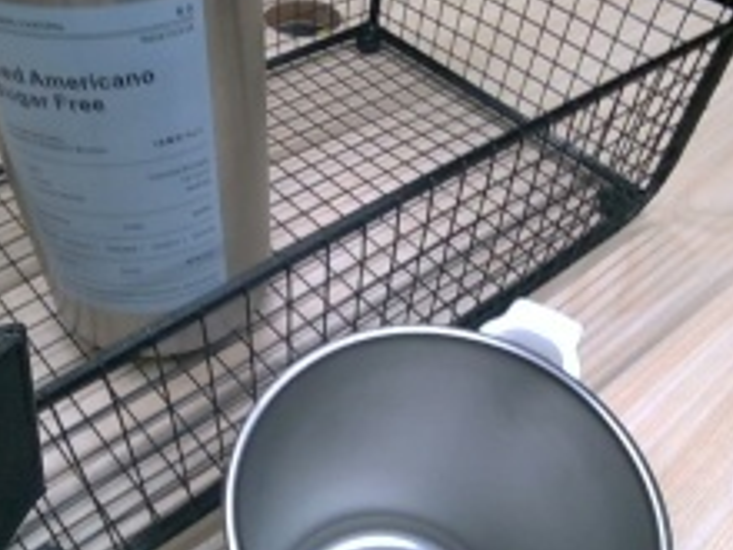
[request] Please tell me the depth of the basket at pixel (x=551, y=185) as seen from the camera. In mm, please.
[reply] ~364 mm
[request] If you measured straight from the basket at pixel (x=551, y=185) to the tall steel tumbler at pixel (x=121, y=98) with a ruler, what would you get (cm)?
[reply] ~23.7 cm
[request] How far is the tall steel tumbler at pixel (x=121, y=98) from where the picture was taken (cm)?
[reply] ~18.2 cm
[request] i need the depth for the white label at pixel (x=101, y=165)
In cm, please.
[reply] ~19.6 cm
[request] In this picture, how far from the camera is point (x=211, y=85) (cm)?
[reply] ~19.5 cm
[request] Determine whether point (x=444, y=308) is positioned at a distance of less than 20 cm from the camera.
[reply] no
